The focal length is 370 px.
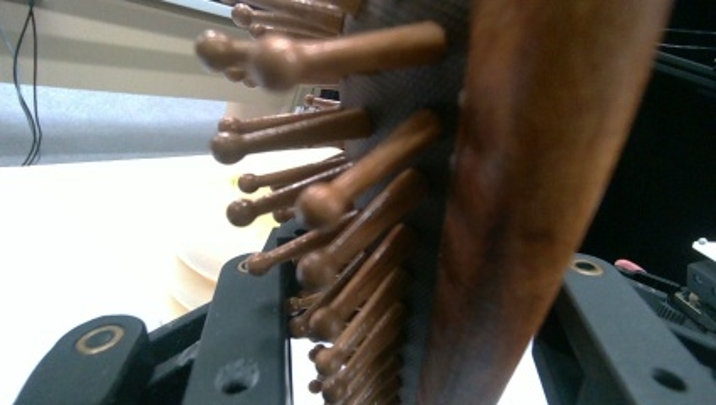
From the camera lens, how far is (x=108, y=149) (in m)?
1.468

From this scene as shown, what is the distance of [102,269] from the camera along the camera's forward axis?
27.7 cm

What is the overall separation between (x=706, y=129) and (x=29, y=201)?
4.591 feet

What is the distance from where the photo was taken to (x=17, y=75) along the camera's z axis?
111.8 centimetres

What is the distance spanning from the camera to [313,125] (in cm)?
6.3

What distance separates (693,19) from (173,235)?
1292 mm

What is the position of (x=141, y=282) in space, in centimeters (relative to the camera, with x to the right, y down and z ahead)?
(-16.6, 6.1, 27.9)

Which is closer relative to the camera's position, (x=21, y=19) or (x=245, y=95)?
(x=21, y=19)

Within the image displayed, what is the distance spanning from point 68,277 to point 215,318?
273 mm

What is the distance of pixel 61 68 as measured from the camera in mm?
1175

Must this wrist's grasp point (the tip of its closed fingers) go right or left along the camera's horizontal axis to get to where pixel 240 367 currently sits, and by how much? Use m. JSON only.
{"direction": "left", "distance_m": 0.027}

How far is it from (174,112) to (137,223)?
143.4 centimetres

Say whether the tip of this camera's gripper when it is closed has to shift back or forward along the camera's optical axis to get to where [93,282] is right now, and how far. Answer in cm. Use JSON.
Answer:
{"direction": "forward", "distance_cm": 15.4}

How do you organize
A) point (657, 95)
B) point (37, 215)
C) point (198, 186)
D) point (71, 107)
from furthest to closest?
1. point (71, 107)
2. point (657, 95)
3. point (198, 186)
4. point (37, 215)

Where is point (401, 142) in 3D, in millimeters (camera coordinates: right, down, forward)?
(6, -9, 54)

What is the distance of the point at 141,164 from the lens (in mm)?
430

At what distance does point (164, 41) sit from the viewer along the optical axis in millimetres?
1334

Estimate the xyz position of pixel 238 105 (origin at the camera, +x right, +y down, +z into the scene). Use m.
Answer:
(-0.546, -0.447, 1.679)

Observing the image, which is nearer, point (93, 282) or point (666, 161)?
point (93, 282)

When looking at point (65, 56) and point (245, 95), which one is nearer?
point (65, 56)

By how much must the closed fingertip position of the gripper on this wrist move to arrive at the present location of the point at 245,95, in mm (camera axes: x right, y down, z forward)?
(-513, -484, 1529)

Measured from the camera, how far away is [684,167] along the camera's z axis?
1034mm

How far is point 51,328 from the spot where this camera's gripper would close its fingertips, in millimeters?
246

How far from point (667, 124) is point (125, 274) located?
1.321 metres

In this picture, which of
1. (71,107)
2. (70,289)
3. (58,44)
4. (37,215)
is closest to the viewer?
(70,289)

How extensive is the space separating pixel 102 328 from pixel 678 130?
1.356m

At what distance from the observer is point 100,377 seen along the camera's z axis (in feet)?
0.170
